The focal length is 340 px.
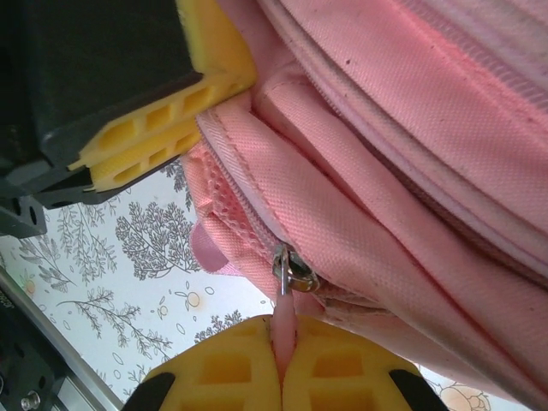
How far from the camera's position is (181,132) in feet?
0.342

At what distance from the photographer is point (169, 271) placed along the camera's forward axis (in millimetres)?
212

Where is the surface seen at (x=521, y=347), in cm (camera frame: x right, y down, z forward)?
(5.8, 3.3, 7.7)

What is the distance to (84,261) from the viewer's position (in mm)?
245

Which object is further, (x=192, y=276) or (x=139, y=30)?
(x=192, y=276)

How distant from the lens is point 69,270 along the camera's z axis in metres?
0.252

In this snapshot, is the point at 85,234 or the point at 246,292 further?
the point at 85,234

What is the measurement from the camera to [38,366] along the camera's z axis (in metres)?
0.257

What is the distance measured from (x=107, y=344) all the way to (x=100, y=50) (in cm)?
23.0

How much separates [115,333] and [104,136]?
206mm

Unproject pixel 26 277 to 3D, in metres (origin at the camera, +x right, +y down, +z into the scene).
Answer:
(-0.207, 0.060, 0.274)

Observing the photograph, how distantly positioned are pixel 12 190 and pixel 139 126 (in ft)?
0.098

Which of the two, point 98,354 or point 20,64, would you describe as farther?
point 98,354

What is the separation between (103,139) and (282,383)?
0.208ft

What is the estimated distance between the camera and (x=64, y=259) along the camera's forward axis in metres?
0.254

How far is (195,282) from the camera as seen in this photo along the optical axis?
205 mm

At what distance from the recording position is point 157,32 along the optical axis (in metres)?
0.073
